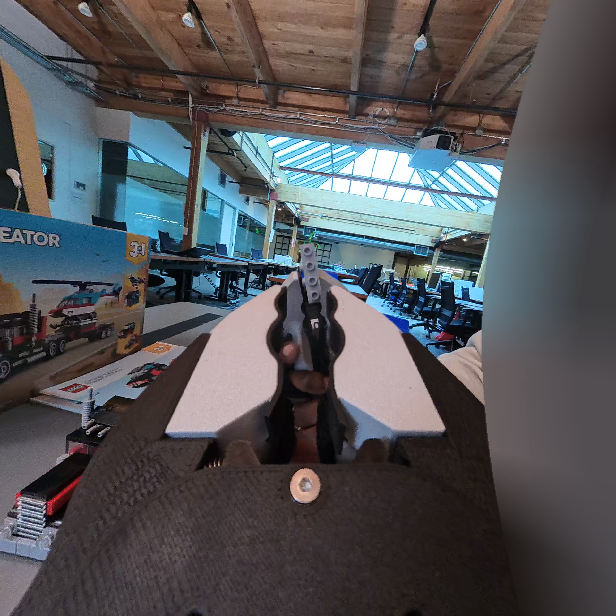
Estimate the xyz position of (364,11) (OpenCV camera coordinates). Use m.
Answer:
(0.512, -2.702, 2.352)

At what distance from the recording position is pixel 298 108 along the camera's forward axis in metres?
4.10

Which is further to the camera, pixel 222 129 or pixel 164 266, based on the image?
pixel 222 129

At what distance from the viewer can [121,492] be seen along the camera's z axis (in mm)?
52

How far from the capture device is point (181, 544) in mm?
42

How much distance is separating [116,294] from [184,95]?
550.6 cm

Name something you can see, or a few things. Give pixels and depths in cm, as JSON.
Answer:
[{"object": "set box", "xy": [66, 300], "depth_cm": 28.7}, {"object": "booklet", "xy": [109, 377], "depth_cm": 33.8}, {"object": "grey plate", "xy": [311, 271], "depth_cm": 14.1}, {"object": "part-built truck", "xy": [43, 494], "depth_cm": 14.5}]

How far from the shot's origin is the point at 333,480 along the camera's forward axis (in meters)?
0.05

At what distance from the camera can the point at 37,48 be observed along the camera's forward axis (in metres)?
3.33

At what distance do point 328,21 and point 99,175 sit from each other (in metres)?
4.51

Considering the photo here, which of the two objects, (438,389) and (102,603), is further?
(438,389)

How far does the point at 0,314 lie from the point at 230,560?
12.80 inches

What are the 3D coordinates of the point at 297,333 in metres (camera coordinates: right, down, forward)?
(-0.007, 0.017, 0.176)

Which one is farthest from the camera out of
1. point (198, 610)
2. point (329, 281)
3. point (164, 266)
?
point (164, 266)

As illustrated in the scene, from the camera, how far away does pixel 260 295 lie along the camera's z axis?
115mm

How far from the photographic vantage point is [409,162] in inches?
151.30

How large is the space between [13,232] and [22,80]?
18.291 ft

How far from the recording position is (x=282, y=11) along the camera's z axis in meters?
2.74
